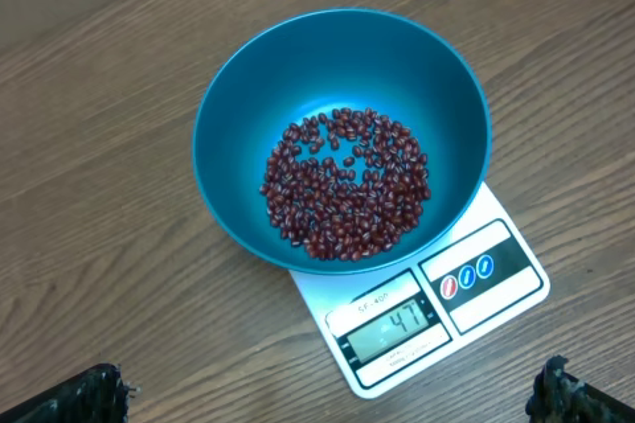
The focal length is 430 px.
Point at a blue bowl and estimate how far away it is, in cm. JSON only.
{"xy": [355, 58], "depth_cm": 29.0}
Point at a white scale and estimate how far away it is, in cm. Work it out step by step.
Position in the image: (400, 315)
Edges: (324, 339), (520, 234)
Apparent size = sqrt((520 - 324)^2 + (339 - 234)^2) = 222 px
Physical size: about 15.2 cm
Depth = focal length * physical size / apparent size = 430 * 15.2 / 222 = 29.4 cm
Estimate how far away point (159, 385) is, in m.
0.306
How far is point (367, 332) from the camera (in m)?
0.287
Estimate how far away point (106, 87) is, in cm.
39.4
